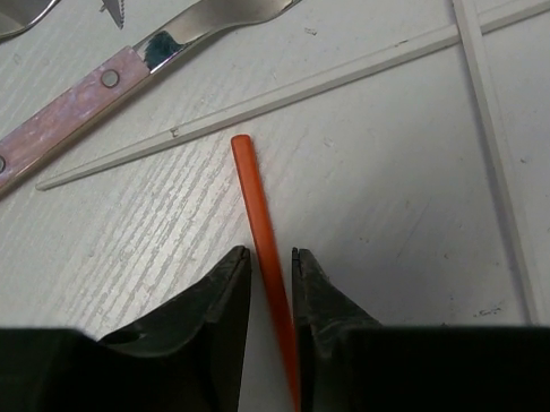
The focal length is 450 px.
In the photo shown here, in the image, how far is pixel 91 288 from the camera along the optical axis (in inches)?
5.95

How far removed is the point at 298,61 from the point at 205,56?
3.2cm

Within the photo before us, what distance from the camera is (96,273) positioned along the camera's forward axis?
151 millimetres

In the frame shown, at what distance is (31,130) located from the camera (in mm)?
146

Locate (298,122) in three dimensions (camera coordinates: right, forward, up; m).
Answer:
(0.008, 0.154, 0.029)

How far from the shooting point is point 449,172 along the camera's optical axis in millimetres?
153

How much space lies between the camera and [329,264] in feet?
0.497

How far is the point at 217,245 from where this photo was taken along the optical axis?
152 mm

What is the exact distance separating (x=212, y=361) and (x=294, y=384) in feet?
0.278

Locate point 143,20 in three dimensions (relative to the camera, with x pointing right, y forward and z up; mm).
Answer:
(-46, 156, 65)

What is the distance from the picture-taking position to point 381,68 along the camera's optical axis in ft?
0.504

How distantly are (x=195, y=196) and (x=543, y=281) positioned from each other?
0.409 feet

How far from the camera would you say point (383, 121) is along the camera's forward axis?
6.08 inches

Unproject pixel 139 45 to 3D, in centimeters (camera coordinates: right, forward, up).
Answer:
(-4.5, 14.9, 5.4)

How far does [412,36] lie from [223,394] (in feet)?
0.437

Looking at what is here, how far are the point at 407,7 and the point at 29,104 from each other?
13.7 cm

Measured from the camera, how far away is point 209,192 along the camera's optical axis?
0.153m
